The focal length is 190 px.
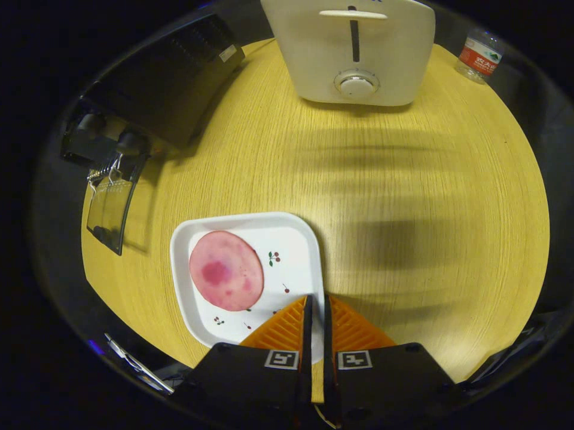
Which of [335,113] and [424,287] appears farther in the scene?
[335,113]

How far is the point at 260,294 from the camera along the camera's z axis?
0.476 ft

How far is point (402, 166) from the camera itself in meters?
0.131

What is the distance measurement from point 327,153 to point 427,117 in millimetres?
119

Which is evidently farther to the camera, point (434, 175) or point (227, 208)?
point (227, 208)

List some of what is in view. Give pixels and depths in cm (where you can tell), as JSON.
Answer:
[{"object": "white plate", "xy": [299, 251], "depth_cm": 14.3}, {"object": "black toaster oven", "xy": [165, 89]}, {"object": "wooden table", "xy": [413, 197], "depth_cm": 12.3}, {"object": "plastic bottle", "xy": [478, 57]}, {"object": "white toaster", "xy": [353, 51]}]

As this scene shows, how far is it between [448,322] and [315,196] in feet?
0.557

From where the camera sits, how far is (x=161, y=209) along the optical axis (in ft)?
0.685

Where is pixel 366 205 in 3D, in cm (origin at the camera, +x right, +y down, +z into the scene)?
(5.9, -0.8, 13.4)

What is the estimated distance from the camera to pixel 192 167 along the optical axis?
20.3cm

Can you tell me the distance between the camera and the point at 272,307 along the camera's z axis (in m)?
0.140

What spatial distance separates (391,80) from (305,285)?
205 mm

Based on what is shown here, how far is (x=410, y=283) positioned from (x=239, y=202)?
159 mm

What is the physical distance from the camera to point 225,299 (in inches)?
5.99

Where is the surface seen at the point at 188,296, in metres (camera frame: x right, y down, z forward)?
(-0.107, 0.093, 0.162)

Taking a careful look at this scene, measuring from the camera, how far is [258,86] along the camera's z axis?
0.204m

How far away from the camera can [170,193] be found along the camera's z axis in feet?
0.686
